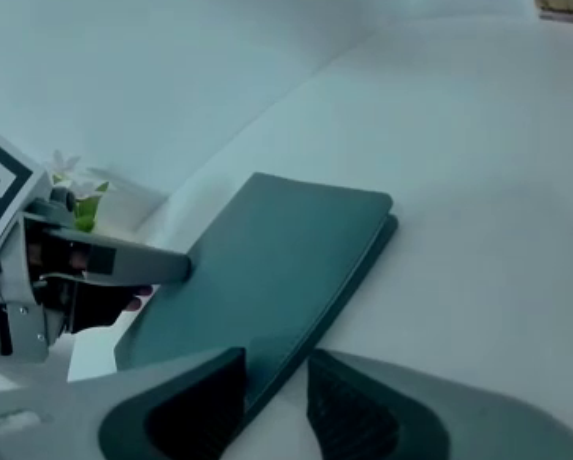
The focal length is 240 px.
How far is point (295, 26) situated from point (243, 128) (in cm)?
20.1

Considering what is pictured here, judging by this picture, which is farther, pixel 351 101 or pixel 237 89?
pixel 237 89

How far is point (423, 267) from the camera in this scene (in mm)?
107

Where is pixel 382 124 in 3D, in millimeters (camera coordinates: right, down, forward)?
(83, -90, 188)

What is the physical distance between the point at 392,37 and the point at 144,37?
0.385 metres

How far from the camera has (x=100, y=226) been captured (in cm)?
29.4

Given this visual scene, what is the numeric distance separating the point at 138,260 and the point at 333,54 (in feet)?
1.483

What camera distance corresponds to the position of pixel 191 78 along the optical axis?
32.3 centimetres

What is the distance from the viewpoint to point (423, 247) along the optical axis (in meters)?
0.113

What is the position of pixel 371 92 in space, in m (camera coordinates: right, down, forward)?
(0.093, -0.149, 0.232)

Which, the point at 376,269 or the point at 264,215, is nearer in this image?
the point at 376,269

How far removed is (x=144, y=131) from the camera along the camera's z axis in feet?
1.105

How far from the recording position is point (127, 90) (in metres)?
0.295

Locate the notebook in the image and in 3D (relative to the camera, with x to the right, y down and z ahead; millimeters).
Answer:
[283,250], at (-2, 13, 150)

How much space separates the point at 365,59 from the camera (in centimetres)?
30.0

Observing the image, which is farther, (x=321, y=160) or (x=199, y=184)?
(x=199, y=184)

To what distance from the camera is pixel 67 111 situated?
0.269 m

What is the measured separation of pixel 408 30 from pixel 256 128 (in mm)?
298
